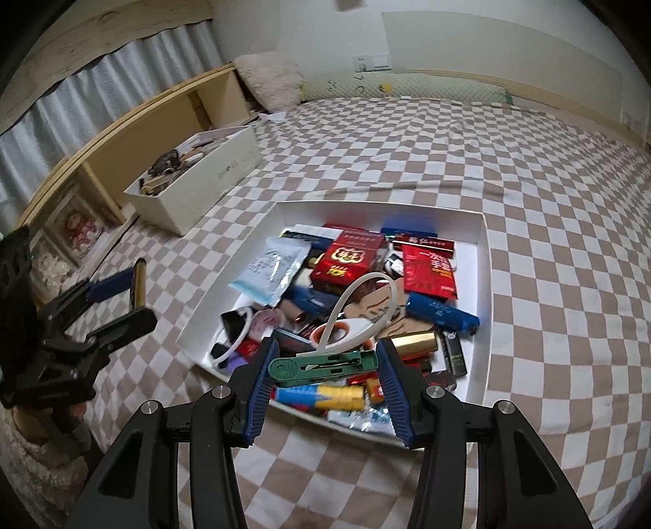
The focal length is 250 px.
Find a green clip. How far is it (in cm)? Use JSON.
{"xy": [324, 363], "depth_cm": 11.0}
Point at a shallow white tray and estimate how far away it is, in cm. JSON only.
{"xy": [484, 261], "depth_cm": 24.1}
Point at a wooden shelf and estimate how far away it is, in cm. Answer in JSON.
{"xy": [134, 143], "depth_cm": 65.0}
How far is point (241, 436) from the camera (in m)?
0.062
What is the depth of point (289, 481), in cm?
17.3
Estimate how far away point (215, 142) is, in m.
0.497
